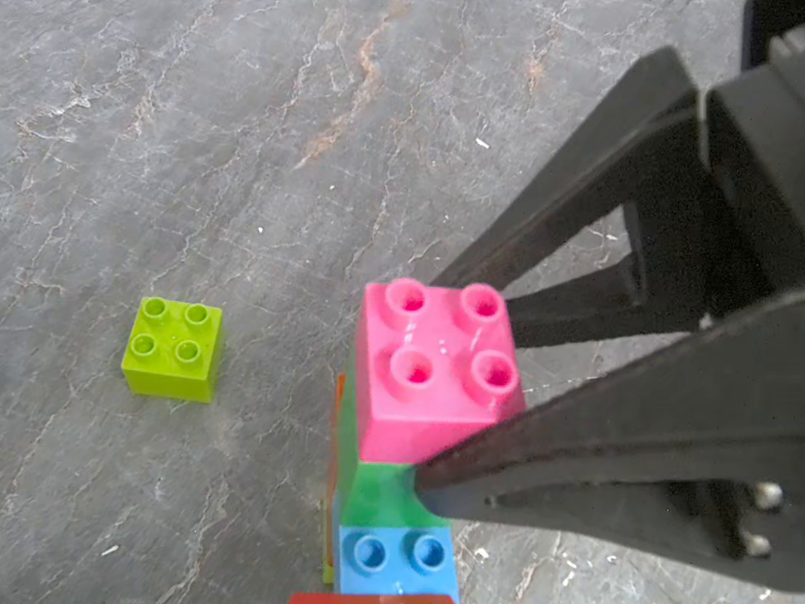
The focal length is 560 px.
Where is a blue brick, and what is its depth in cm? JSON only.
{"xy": [386, 561], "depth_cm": 13.2}
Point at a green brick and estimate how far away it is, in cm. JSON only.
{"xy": [175, 340], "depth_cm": 21.7}
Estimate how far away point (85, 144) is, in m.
0.279
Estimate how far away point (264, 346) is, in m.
0.244
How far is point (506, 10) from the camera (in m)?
0.395
